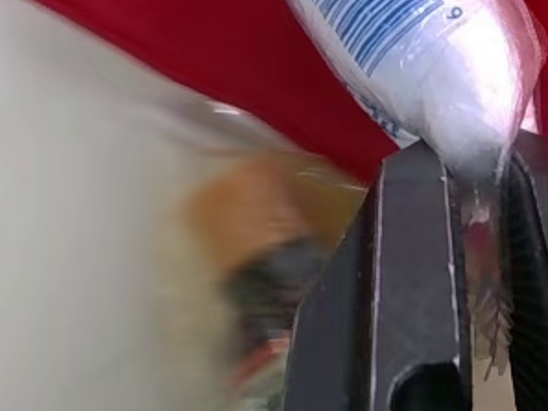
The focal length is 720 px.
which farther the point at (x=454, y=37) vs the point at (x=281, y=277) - the point at (x=281, y=277)
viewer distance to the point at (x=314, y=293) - 2.7 inches
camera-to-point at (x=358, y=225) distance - 3.0 inches
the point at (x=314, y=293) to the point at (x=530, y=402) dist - 1.0 inches
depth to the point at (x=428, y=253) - 2.6 inches
